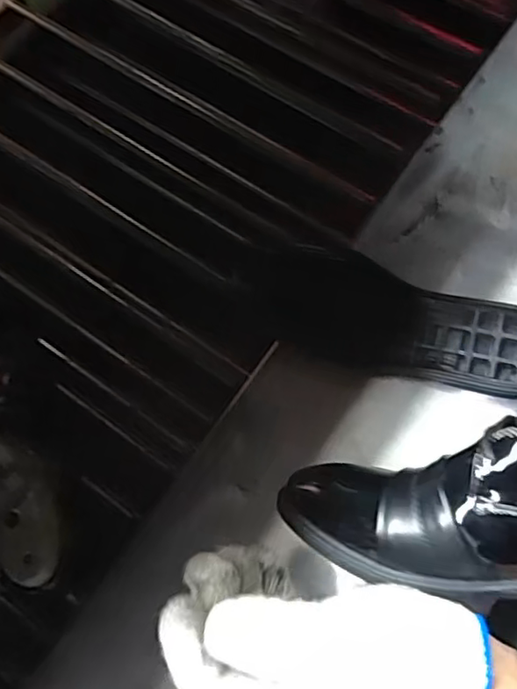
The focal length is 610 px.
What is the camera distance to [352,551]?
13.61 inches

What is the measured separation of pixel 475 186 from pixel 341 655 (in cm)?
35.7

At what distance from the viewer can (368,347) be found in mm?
444

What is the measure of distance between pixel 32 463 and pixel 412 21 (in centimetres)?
69.7

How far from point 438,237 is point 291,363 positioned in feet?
0.499

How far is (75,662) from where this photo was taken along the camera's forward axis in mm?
451

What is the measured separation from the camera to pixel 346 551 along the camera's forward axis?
1.139 ft

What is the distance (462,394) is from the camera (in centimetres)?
43.2

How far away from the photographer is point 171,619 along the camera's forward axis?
31.4 centimetres

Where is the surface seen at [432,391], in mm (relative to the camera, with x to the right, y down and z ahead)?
(137, 35, 441)

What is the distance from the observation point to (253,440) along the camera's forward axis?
0.462 meters

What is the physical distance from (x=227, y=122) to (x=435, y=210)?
388 mm

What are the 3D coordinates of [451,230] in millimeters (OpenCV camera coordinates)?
(159, -92, 459)

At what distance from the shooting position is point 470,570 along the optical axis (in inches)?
12.44

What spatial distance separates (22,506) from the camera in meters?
0.452

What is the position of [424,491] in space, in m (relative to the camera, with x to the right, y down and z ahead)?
(0.099, 0.083, 0.335)

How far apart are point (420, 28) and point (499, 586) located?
73.2cm

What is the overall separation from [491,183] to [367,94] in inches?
14.38
